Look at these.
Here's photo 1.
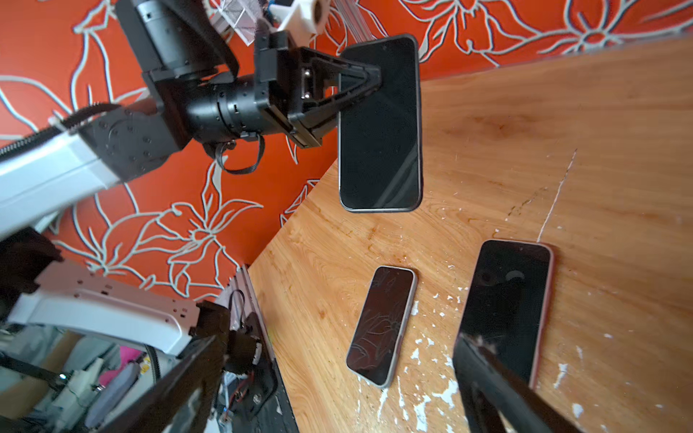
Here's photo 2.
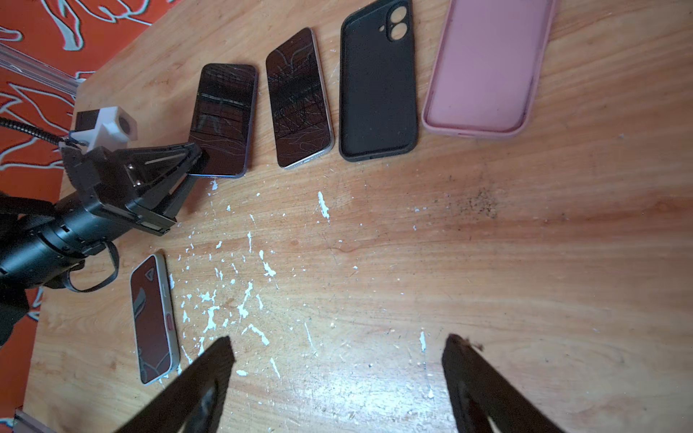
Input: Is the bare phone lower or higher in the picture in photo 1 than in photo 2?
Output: Lower
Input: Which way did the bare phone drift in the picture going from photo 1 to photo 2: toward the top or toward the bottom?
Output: Toward the top
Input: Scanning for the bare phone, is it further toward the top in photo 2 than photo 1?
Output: Yes
